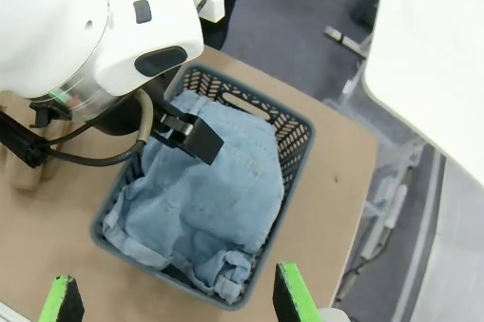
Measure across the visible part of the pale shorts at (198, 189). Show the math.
Real size ≈ 18.9 cm
Opposite edges: (141, 163), (272, 224)
Size in the image = √((272 − 141)² + (224 − 163)²) = 145 px
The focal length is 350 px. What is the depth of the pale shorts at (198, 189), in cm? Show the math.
Depth = focal length × real size ÷ size in the image = 350 × 18.9 ÷ 145 = 45.6 cm
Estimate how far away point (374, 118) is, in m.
1.72
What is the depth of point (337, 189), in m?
0.61
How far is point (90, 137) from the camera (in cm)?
57.6
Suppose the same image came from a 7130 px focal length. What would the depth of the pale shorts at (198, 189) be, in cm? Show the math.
Depth = focal length × real size ÷ size in the image = 7130 × 18.9 ÷ 145 = 929.4 cm
